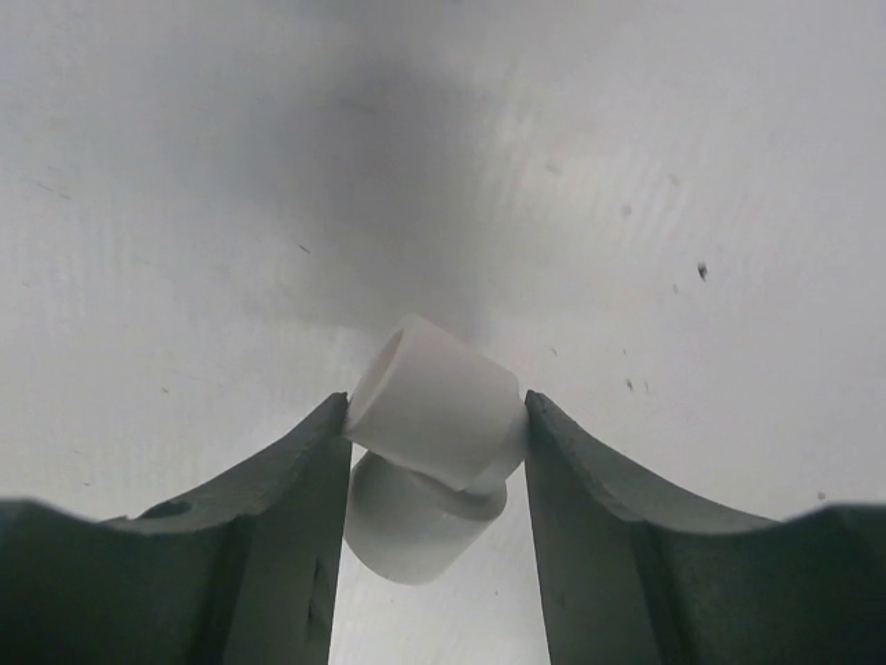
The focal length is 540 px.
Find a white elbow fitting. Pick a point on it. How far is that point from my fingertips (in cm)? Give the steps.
Where the fingertips would meet: at (439, 403), depth ≈ 14.9 cm
White elbow fitting: at (438, 419), depth ≈ 12.2 cm
Ahead = object depth − fingertip depth = 12.2 − 14.9 = -2.7 cm
Right of the fingertips ≈ 0.0 cm
Down from the fingertips ≈ 0.0 cm
Straight-line distance = √(ahead² + right² + down²) = √((-2.7)² + 0.0² + 0.0²) = 2.7 cm
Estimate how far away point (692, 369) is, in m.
0.197
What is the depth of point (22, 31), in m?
0.128
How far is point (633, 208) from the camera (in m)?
0.166
